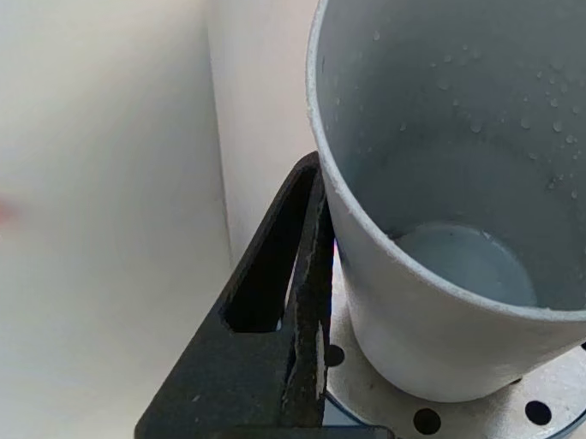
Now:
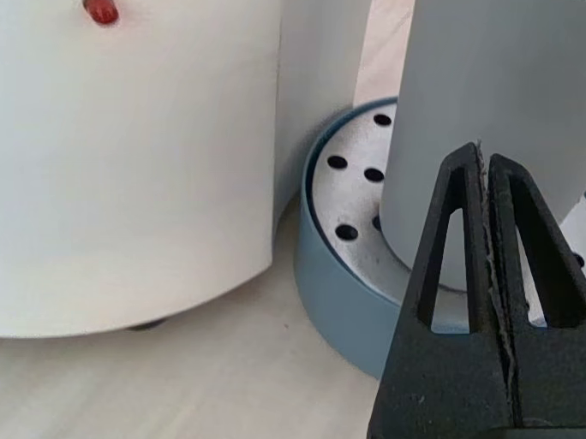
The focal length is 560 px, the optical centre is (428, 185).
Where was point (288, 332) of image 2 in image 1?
out of view
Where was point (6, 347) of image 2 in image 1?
out of view
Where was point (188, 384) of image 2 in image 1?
out of view
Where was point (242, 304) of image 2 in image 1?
out of view
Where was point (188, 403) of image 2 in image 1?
out of view
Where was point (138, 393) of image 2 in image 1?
out of view
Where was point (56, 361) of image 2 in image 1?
out of view
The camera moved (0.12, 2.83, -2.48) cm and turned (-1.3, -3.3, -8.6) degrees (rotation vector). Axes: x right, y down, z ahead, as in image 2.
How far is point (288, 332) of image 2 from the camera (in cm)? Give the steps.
Match in image 1: out of view, so can't triangulate
Depth ~ 22.4 cm
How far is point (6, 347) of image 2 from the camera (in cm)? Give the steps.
Match in image 1: out of view, so can't triangulate
Depth ~ 19.7 cm
